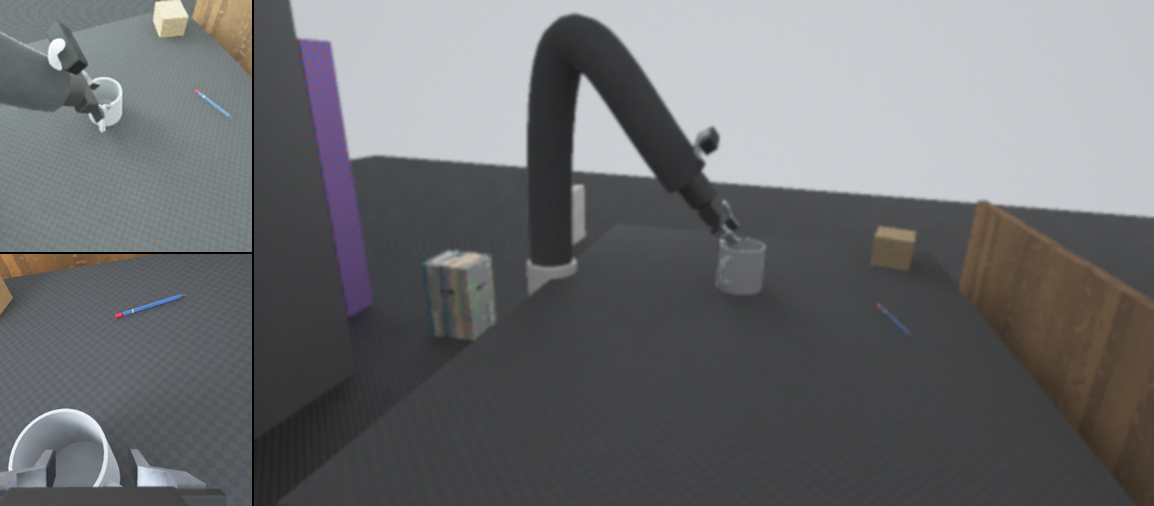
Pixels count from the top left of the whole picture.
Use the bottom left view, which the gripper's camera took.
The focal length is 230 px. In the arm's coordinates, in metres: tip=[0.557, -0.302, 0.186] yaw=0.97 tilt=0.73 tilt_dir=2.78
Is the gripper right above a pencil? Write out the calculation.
Pencil: pixel (149, 306)
Spot straight below the gripper: (113, 490)
Offset right in the picture ≈ 0.075 m
Offset up in the picture ≈ 0.264 m
Picture right, in the arm's axes = (cos(yaw), sin(yaw)) = (cos(0.97), sin(0.97)) = (0.565, 0.825)
Picture up, in the arm's axes = (-sin(yaw), cos(yaw)) = (-0.825, 0.565)
Move = offset right * picture right + offset up * picture up = 0.075 * (0.565, 0.825) + 0.264 * (-0.825, 0.565) = (-0.175, 0.211) m
Goal = tip + move = (0.557, -0.302) + (-0.175, 0.211) = (0.382, -0.091) m
Length of the move = sqrt((-0.175)^2 + 0.211^2) = 0.274 m
Lined up (within 0.02 m)? 0.274 >= 0.02, so no
